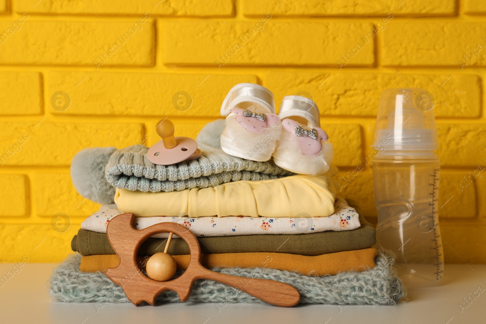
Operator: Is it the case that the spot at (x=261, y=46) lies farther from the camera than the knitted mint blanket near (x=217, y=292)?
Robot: yes
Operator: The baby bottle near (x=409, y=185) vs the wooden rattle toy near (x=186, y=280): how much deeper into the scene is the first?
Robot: 3.8 in
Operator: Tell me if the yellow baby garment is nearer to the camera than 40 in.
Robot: yes
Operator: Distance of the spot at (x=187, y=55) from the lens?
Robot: 26.1 in
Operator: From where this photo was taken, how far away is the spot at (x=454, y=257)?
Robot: 26.1 in
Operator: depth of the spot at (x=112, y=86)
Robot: 26.2 in
